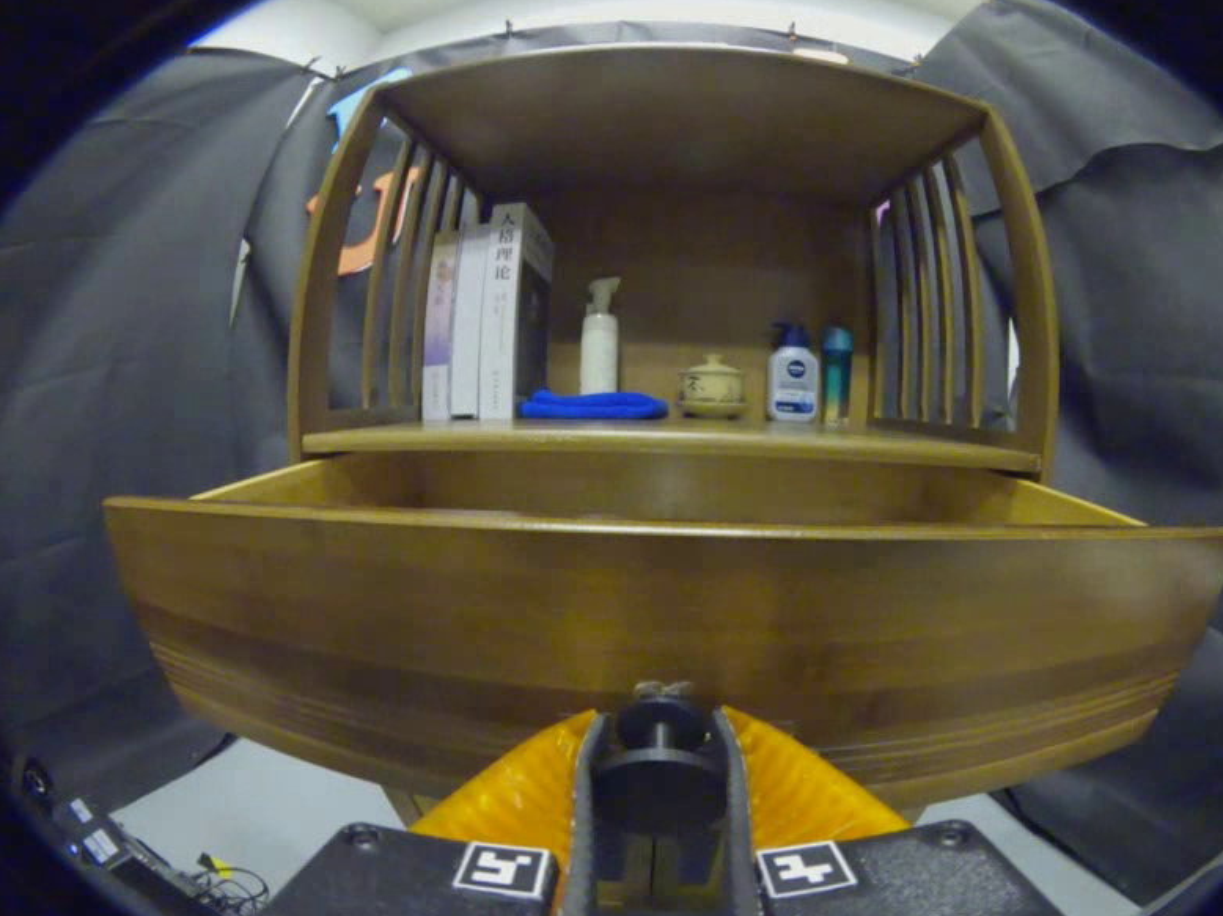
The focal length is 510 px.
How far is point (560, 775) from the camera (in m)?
0.107
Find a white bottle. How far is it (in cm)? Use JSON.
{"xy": [599, 322], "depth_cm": 55.2}
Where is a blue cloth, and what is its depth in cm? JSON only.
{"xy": [613, 406], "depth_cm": 48.5}
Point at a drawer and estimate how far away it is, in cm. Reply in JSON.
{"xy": [404, 602], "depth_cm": 13.9}
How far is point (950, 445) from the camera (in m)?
0.327
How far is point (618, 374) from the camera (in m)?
0.615
